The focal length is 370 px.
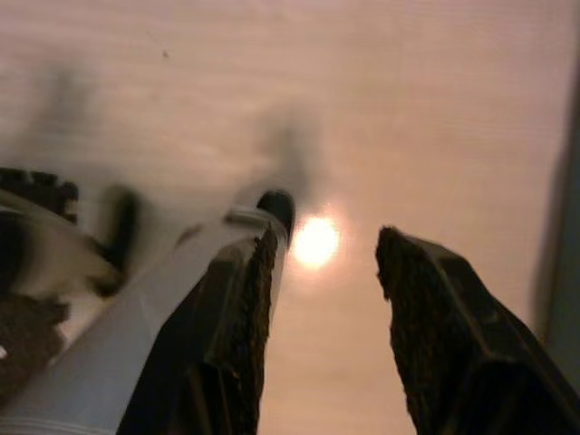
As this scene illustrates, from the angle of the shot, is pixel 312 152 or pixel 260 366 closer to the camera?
pixel 260 366

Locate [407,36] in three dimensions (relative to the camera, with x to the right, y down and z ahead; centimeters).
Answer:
(18.7, -28.0, 58.1)

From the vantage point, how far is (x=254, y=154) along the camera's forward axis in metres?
0.615

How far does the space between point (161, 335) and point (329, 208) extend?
569 millimetres

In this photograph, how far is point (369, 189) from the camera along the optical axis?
24.45 inches

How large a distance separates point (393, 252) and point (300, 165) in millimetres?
527

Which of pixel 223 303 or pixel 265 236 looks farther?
pixel 265 236

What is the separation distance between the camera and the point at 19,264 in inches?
12.66

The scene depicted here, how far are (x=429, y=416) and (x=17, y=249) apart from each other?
1.180ft

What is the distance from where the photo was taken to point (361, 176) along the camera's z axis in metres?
0.618

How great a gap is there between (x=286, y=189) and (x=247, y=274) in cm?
54.8

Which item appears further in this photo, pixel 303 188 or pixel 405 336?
pixel 303 188

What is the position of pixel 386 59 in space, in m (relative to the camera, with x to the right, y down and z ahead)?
(0.155, -0.246, 0.587)

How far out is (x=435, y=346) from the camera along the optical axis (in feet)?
0.231

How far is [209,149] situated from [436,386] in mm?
590

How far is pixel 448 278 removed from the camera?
7.0cm

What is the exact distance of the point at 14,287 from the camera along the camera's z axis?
32.4 centimetres

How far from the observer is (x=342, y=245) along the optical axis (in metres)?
0.635

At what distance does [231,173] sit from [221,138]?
0.061 metres

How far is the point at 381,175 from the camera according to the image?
2.024 feet

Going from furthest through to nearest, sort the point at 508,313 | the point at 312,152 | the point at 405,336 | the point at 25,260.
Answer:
the point at 312,152 → the point at 25,260 → the point at 405,336 → the point at 508,313

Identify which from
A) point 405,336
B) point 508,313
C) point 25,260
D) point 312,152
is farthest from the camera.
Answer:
point 312,152

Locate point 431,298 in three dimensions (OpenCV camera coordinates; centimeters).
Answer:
(2.8, 1.7, 7.3)
